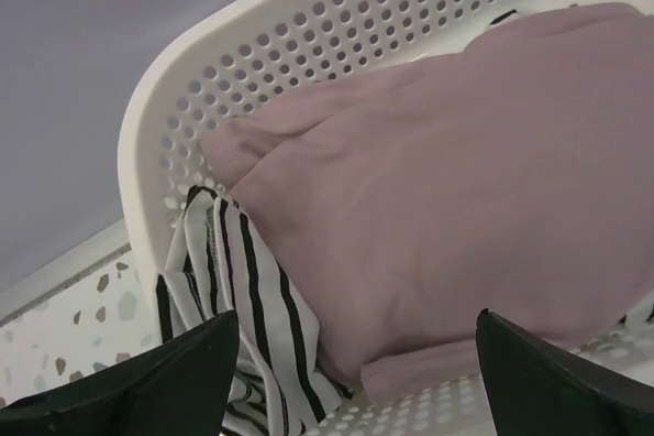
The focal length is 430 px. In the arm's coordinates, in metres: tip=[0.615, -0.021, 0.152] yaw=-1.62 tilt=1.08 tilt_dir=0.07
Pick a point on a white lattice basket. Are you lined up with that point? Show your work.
White lattice basket: at (165, 99)
Spot straight below the gripper: (391, 335)
Gap right in the image ≈ -0.111 m
Gap up in the image ≈ 0.121 m
Image right, in the arm's axes = (cos(yaw), sin(yaw)) = (cos(-1.62), sin(-1.62)) = (-0.049, -0.999)
Image up, in the arm's axes = (-sin(yaw), cos(yaw)) = (0.999, -0.049)
Move = gap right × image right + gap up × image up = -0.111 × (-0.049, -0.999) + 0.121 × (0.999, -0.049) = (0.126, 0.105) m
Goal = tip + move = (0.615, -0.021) + (0.126, 0.105) = (0.741, 0.084) m
Length of the move = √(0.126² + 0.105²) = 0.164 m
Lined up (within 0.02 m)? 0.164 ≥ 0.02, so no
